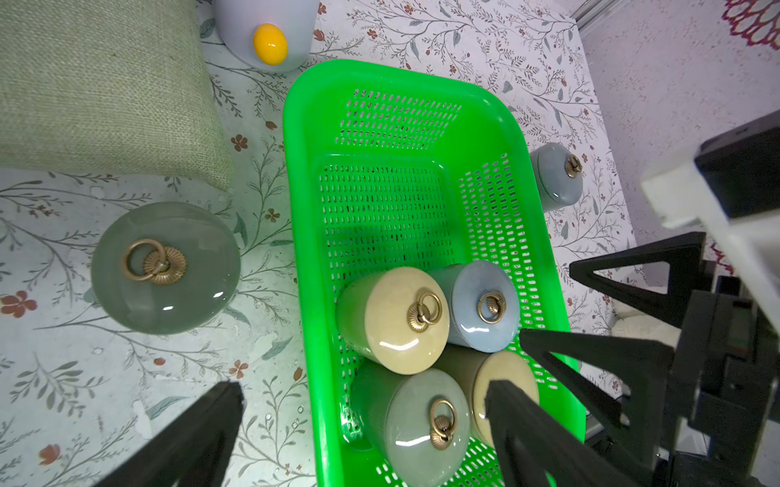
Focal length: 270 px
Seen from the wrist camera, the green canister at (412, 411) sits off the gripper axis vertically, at 110 millimetres down.
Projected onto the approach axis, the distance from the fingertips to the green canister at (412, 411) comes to 65 millimetres.
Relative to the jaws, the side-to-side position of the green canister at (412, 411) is 29 millimetres right.
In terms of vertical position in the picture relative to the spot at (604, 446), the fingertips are further up.
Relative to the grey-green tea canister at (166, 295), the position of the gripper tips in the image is lower.
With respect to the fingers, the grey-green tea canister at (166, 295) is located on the left.
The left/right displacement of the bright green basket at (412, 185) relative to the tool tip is 51 millimetres right.
